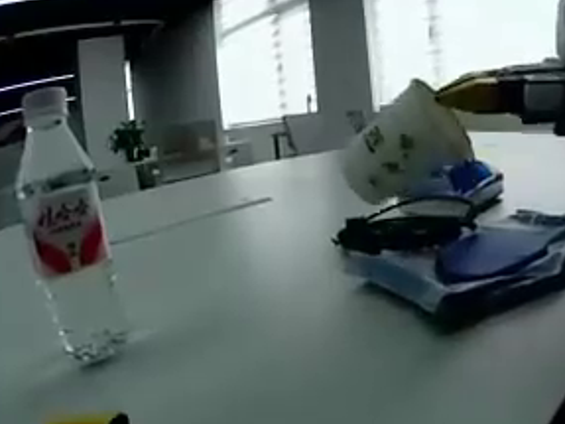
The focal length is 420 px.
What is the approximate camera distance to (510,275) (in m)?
0.273

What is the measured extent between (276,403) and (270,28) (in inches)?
169.13

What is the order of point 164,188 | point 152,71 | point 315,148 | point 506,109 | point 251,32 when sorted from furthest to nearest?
point 152,71
point 251,32
point 315,148
point 164,188
point 506,109

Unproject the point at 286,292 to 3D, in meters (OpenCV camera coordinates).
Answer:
(0.002, 0.064, 0.330)

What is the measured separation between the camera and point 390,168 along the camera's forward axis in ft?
0.947

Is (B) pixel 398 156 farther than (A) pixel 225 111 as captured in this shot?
No

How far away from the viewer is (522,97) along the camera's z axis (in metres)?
0.262

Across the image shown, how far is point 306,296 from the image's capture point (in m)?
0.317

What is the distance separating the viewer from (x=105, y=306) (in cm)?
25.7

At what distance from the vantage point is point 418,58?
274.2 cm

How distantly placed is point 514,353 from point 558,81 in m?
0.195

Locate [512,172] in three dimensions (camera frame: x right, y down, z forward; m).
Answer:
(0.431, -0.078, 0.699)

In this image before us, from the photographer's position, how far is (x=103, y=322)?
0.840 ft

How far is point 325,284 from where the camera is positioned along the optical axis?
0.333 meters

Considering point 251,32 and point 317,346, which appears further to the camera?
point 251,32

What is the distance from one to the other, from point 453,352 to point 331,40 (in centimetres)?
345.9

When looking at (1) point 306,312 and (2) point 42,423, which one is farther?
(1) point 306,312

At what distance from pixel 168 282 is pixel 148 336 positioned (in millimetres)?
108

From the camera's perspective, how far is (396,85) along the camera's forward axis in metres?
2.952

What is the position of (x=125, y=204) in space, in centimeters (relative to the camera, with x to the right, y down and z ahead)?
(-38.8, -2.1, 96.9)

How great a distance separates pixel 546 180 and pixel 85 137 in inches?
241.22

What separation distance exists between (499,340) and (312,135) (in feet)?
6.251

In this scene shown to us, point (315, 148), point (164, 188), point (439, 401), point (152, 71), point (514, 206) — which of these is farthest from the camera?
point (152, 71)
